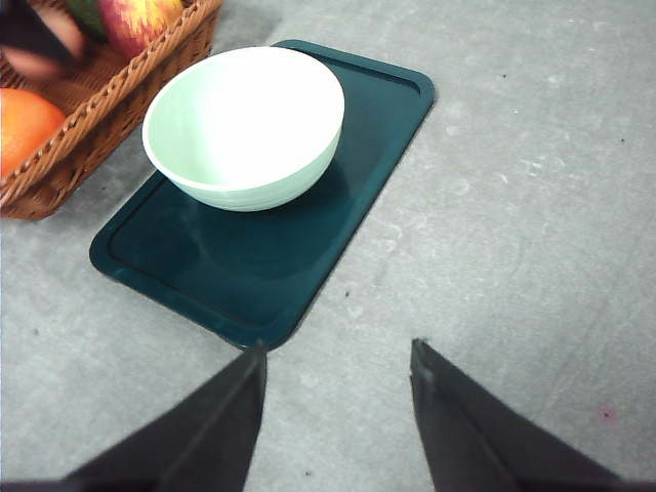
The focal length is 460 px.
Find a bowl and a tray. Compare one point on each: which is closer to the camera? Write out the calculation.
Bowl: pixel (242, 128), depth ≈ 35.1 cm
Tray: pixel (244, 274), depth ≈ 31.0 cm
Depths: 31.0 < 35.1
Answer: tray
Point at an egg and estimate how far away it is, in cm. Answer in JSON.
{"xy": [33, 66], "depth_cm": 35.5}
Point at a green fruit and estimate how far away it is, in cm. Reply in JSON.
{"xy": [85, 19], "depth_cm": 40.6}
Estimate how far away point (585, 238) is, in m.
0.308
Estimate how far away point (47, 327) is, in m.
0.306
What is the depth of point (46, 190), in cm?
32.5
